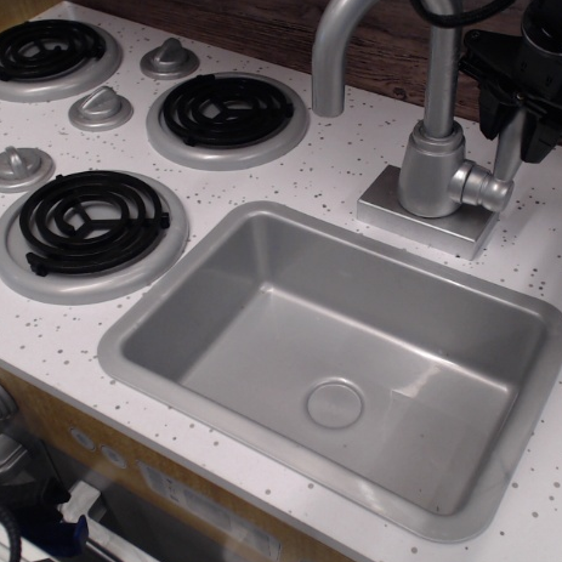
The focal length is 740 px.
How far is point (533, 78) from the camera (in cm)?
41.1
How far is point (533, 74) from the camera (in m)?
0.409
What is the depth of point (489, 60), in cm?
42.7
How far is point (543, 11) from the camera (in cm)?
37.3
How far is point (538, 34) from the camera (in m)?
0.377
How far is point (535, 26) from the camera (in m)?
0.379
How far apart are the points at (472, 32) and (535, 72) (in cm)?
5.2
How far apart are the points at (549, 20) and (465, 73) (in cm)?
8.7
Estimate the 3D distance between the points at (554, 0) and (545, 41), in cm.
2.0
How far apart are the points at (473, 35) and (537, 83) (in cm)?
5.1
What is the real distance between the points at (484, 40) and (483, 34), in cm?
0.5
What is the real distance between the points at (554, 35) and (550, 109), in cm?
6.5
